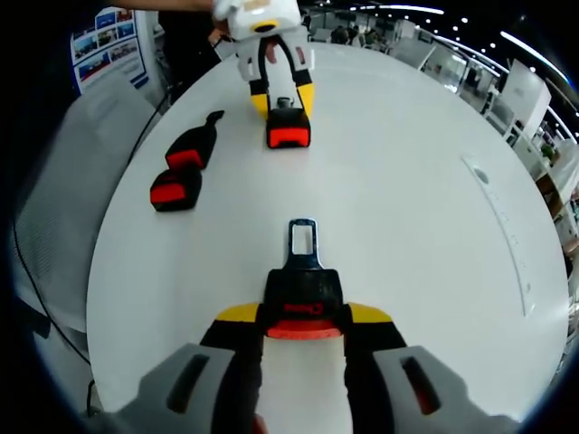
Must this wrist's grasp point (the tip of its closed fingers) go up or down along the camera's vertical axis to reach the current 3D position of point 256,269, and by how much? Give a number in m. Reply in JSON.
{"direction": "up", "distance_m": 0.023}

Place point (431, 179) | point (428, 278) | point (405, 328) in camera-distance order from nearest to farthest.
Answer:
point (405, 328)
point (428, 278)
point (431, 179)

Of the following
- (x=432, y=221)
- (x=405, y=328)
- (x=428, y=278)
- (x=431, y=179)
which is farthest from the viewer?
(x=431, y=179)

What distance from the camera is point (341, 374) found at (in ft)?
0.335

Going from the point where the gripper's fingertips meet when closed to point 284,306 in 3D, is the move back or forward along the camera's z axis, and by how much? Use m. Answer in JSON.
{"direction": "back", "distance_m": 0.021}

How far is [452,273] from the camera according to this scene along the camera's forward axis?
0.451 ft

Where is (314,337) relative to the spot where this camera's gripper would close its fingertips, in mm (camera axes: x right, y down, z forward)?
(7, 6, -29)

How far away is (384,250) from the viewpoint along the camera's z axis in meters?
0.153

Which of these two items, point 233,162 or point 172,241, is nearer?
point 172,241

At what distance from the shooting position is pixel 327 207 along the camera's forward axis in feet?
0.575

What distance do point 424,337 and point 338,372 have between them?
0.078 m

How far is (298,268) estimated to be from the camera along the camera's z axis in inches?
5.42

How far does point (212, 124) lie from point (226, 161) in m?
0.103

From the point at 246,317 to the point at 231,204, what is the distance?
118 mm

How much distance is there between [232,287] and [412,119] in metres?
0.406

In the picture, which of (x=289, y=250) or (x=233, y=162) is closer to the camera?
(x=289, y=250)

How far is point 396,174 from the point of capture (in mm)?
201

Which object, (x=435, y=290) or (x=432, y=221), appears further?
(x=432, y=221)

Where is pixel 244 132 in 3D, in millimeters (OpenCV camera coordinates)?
(-72, -124, 241)

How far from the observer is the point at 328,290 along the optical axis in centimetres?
11.2

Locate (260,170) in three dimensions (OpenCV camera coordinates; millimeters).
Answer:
(-39, -55, 200)

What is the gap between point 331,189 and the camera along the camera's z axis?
0.187 meters

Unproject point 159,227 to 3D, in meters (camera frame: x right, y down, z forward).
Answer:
(-0.143, 0.007, 0.163)

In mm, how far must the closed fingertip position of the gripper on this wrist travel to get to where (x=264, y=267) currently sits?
44

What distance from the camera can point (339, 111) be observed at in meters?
0.277

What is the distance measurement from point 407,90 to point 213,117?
53.8 cm

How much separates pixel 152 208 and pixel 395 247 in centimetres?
25.9
